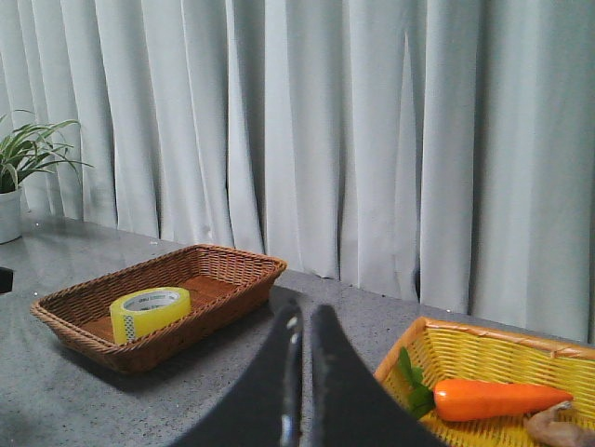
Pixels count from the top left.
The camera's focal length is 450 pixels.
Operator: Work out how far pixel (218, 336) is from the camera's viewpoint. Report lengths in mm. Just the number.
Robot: 683
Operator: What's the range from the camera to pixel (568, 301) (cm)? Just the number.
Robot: 64.1
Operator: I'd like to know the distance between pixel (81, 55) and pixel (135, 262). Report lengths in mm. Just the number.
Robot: 545
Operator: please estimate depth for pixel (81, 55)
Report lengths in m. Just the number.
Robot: 1.137
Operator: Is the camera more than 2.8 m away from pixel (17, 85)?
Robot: no
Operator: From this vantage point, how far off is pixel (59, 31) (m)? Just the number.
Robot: 1.191
